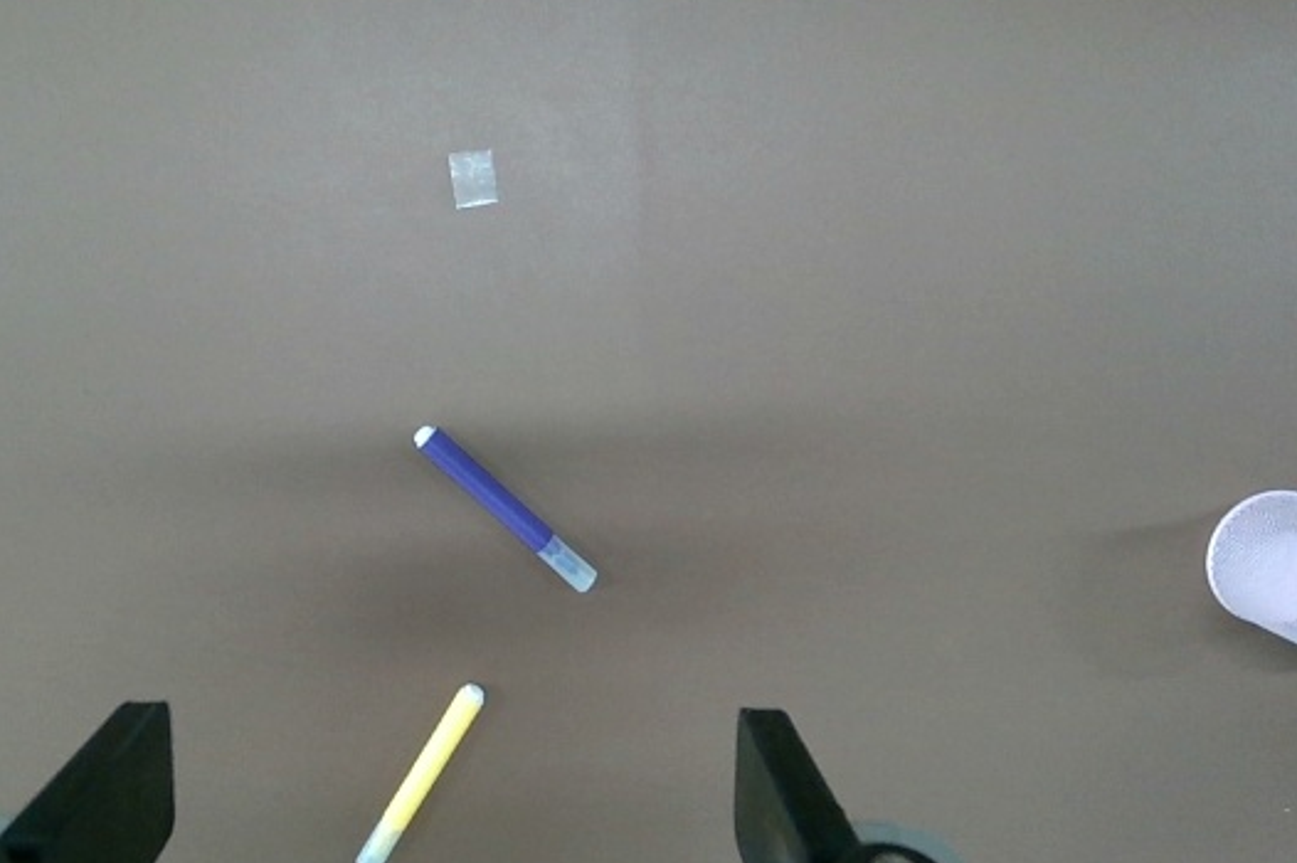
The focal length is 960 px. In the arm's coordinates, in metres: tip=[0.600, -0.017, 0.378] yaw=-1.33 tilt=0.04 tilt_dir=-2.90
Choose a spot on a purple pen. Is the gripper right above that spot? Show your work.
Purple pen: pixel (437, 445)
Where the gripper would land: (500, 388)
Error right in the picture: about -0.035 m
Error up in the picture: about -0.029 m
Picture right, in the arm's axes = (cos(yaw), sin(yaw)) = (cos(-1.33), sin(-1.33)) = (0.238, -0.971)
Picture up, in the arm's axes = (-sin(yaw), cos(yaw)) = (0.971, 0.238)
Move = error right * picture right + error up * picture up = -0.035 * (0.238, -0.971) + (-0.029) * (0.971, 0.238) = (-0.036, 0.027) m
Target = tip + move = (0.600, -0.017) + (-0.036, 0.027) = (0.564, 0.010) m
Distance to move = sqrt((-0.036)^2 + 0.027^2) = 0.045 m
Lined up (within 0.02 m)? 0.045 >= 0.02, so no
